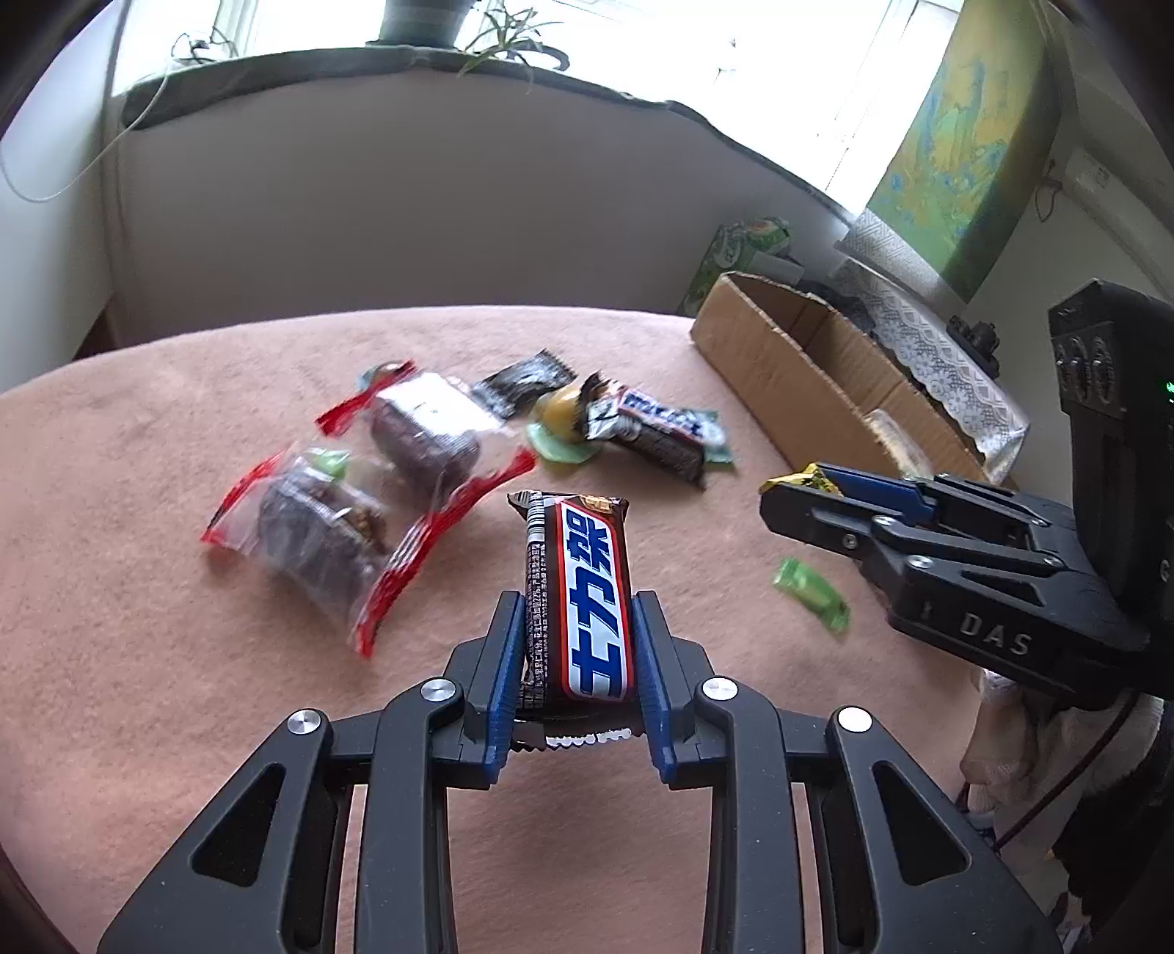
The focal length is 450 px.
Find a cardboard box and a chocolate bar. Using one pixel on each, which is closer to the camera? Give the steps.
Cardboard box: at (797, 362), depth ≈ 24.3 cm
Chocolate bar: at (580, 667), depth ≈ 9.9 cm
Depths: 9.9 < 24.3
Answer: chocolate bar
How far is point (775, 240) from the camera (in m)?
0.76
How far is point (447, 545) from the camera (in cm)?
16.6
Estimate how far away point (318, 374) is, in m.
0.20
